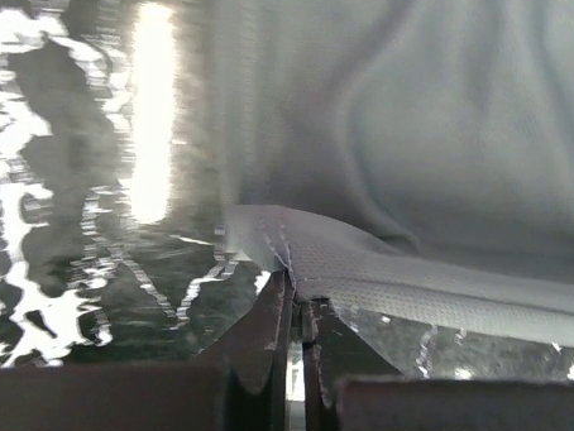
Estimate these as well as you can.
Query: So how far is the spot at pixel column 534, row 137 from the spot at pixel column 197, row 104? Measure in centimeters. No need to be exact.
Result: 13 cm.
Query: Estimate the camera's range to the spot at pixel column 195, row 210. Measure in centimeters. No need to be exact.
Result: 20 cm.
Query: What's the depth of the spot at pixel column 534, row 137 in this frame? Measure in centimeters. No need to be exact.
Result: 19 cm.
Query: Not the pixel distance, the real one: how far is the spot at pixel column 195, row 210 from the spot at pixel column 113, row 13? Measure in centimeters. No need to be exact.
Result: 8 cm.
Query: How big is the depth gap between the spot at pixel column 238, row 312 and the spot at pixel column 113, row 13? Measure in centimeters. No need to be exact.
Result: 5 cm.
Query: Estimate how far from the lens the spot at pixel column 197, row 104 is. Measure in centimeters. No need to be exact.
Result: 18 cm.
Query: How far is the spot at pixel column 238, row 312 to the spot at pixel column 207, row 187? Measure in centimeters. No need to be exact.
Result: 6 cm.
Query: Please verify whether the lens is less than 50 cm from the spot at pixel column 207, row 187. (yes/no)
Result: Yes.
